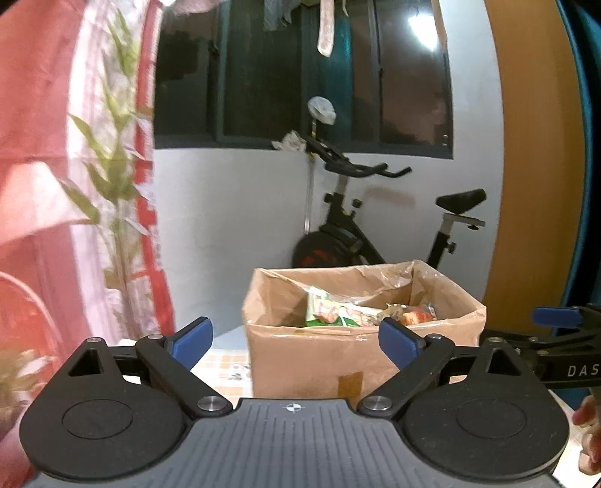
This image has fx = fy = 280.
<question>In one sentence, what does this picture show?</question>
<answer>A black gripper with blue pads is in front of an open brown box of packaged goods, in a room with an exercise bike and a floral curtain.</answer>
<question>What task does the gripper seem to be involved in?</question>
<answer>Packing or unpacking a box</answer>
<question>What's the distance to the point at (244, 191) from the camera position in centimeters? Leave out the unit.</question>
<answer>140</answer>
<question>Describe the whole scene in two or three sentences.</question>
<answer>A black gripper with blue pads faces an open brown box with packaged items inside. Behind it, an exercise bike stands against a pale wall below a dark window. A red and white floral curtain hangs on the left, and a tan panel stands on the right, where part of a second device and some fingertips are also visible.</answer>
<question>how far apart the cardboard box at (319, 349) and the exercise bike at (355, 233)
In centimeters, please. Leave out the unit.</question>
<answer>118</answer>
